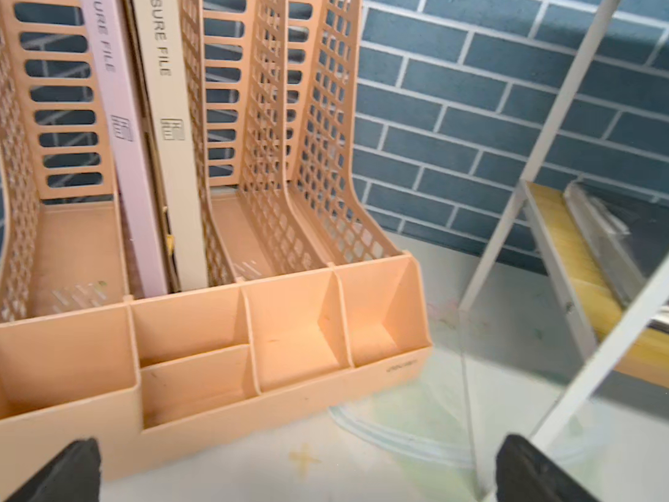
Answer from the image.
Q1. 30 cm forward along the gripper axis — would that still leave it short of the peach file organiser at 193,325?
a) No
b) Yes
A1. a

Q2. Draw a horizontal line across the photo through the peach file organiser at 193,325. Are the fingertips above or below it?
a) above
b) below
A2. b

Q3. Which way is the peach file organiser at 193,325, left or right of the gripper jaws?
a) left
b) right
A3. a

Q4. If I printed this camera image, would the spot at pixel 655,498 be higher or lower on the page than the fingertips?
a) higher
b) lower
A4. b

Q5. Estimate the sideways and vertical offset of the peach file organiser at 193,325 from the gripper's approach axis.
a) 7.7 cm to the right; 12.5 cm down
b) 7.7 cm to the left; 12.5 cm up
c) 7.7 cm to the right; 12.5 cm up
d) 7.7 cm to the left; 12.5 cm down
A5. d

